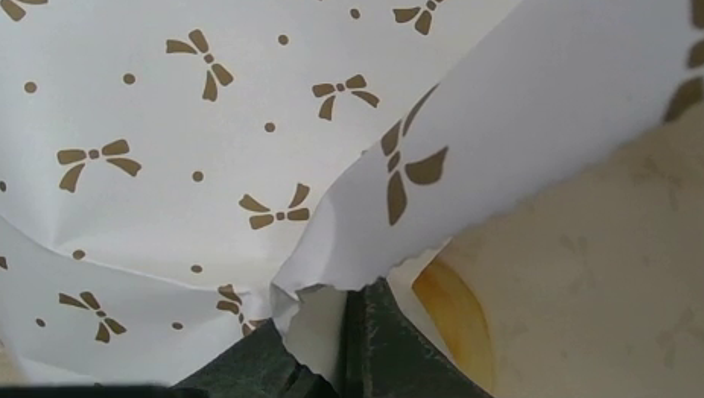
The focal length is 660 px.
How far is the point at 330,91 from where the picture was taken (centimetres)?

The depth of the point at 330,91 is 18.3 cm.

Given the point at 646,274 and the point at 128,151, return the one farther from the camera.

Between the point at 646,274 and the point at 128,151, the one lying at greater depth is the point at 646,274.

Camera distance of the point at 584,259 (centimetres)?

From the look of it, the point at 584,259 is 28.1 cm from the camera.

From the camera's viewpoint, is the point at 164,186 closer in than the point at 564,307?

yes

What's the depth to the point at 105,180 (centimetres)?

The depth of the point at 105,180 is 17.2 cm.

